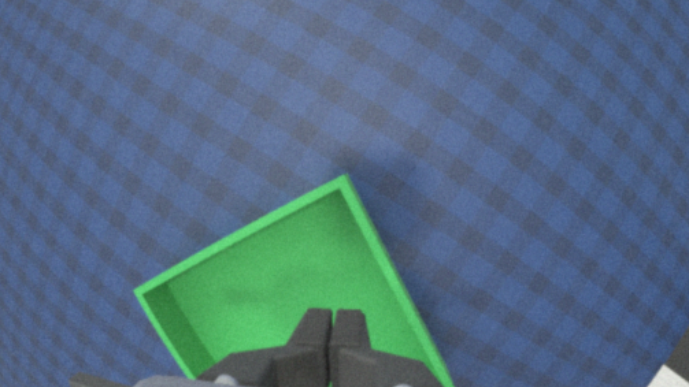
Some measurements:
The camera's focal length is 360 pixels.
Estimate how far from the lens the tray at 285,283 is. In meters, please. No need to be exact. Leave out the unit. 0.19
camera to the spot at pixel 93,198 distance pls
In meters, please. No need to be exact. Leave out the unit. 0.19
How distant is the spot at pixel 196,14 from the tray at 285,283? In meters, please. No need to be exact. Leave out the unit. 0.16
